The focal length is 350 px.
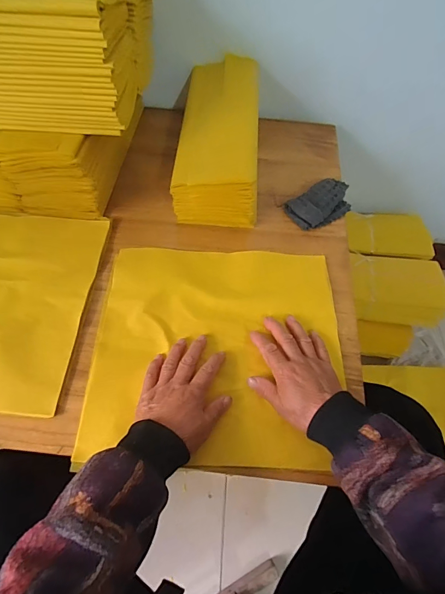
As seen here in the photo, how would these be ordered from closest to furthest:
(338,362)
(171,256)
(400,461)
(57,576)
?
(57,576)
(400,461)
(338,362)
(171,256)

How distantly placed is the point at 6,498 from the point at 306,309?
468 millimetres

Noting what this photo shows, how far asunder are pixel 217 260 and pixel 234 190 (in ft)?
0.340

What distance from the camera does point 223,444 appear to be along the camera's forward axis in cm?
40.0

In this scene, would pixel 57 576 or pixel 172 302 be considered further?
pixel 172 302

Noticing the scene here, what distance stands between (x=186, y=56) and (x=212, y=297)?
51.3cm

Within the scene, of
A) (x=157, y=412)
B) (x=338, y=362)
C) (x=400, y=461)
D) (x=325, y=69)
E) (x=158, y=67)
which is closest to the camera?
(x=400, y=461)

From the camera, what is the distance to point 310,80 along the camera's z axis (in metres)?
1.174

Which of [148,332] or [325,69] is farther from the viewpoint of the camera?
[325,69]

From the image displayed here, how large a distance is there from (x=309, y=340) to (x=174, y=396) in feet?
0.597

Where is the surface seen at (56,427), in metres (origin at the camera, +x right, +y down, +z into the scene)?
(-0.191, 0.150, 0.397)

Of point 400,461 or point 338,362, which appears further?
point 338,362

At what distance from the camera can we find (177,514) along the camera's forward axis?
0.744 meters

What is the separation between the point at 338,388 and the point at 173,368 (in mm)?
196

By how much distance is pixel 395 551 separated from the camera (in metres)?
0.309

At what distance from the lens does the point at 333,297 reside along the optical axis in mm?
494

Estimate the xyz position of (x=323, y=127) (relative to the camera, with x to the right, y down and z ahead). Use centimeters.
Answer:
(20.3, -34.0, 69.6)

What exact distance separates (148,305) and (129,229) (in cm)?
15.3

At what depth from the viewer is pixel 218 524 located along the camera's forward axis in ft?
2.446

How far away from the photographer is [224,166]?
1.626 ft

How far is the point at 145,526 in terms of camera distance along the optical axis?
305 mm

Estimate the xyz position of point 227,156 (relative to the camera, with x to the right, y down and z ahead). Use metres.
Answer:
(0.007, -0.204, 0.504)

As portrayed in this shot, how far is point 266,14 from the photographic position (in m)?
1.141
